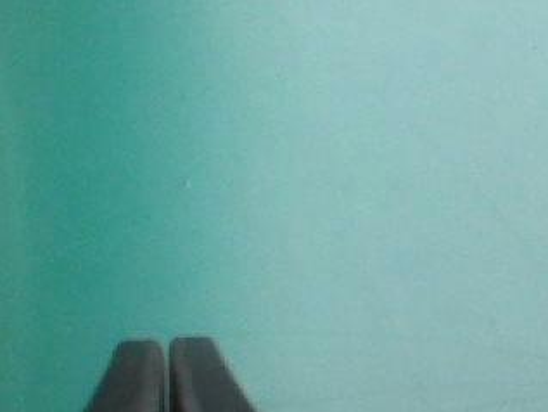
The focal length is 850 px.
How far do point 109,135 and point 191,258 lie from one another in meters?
0.074

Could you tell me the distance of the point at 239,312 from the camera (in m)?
0.354

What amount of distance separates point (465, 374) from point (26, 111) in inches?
8.80

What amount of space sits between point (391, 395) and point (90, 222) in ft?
0.468

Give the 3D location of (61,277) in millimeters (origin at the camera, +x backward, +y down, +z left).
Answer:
(-353, 31, 89)

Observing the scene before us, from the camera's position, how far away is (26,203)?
369mm

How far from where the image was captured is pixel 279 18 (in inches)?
17.05

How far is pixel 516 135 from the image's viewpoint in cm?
41.0

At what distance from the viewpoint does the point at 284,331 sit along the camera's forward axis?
35.2 centimetres

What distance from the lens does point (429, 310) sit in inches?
14.31

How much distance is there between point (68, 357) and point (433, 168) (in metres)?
0.181

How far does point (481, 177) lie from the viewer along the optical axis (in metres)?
0.397

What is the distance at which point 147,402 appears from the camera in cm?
9.6

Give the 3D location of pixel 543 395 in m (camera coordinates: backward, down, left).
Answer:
(-0.351, 0.072, -0.102)

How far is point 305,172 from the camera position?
0.390 meters

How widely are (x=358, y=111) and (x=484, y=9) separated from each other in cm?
9.2

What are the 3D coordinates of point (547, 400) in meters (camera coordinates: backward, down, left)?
(-0.350, 0.074, -0.103)

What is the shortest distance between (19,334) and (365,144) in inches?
6.94
